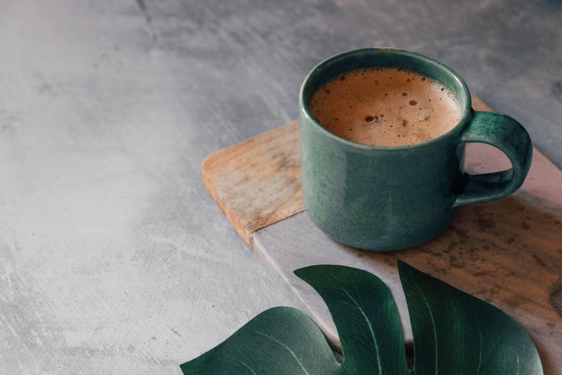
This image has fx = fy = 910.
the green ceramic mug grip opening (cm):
9.7
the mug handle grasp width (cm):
3.6
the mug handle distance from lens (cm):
42.7
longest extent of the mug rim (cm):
8.4
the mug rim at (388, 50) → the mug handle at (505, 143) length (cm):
8.7
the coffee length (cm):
7.9
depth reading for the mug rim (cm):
47.8
